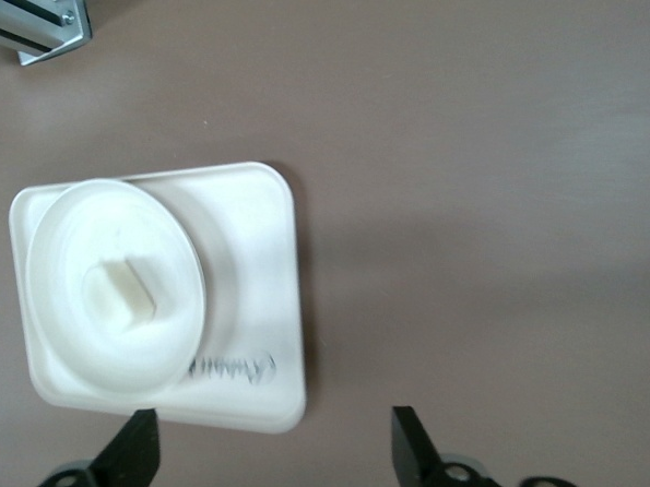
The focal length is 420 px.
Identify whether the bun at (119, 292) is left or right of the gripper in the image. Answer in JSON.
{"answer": "left"}

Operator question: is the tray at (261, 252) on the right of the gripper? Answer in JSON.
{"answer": false}

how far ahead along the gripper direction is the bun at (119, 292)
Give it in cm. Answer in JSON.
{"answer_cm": 20}

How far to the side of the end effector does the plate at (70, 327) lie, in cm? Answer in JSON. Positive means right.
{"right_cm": -22}

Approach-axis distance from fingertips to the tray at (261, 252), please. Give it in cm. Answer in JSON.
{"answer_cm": 19}

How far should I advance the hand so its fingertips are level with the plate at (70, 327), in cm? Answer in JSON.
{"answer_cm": 26}

